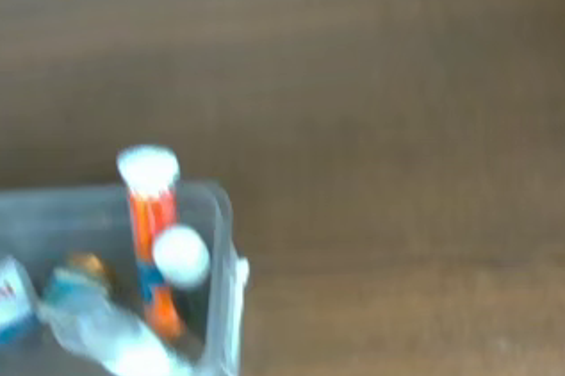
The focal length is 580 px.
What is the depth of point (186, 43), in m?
0.583
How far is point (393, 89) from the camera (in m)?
0.542
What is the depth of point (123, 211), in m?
0.393
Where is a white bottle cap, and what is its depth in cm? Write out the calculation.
Location: (147, 163)
Edges: (118, 170), (179, 170)
Apparent span = 179 − 118 = 61 px
Real span ≈ 3.5 cm
Depth = focal length × real span ÷ apparent span = 580 × 3.5 ÷ 61 = 33.3 cm
